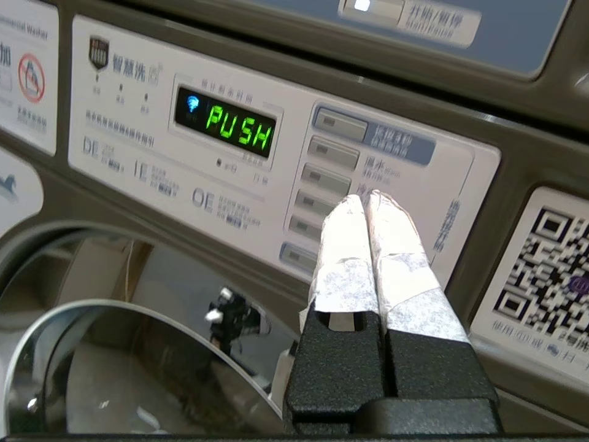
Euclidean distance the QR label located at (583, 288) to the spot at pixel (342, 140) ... 14 cm
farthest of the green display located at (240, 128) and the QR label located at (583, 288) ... the green display
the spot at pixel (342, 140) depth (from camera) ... 21 cm
